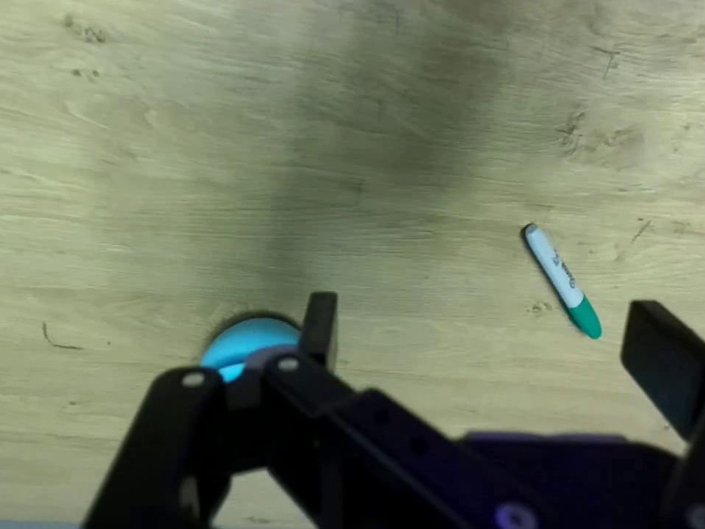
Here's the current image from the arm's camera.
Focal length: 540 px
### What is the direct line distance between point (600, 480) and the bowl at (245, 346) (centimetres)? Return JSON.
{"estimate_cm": 36.7}

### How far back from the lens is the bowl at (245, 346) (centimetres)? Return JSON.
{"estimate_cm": 43.1}

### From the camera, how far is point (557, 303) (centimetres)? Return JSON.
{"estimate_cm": 47.2}

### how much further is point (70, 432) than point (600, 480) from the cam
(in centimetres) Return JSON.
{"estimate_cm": 41.8}

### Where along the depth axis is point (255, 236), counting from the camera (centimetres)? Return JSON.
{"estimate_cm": 41.5}

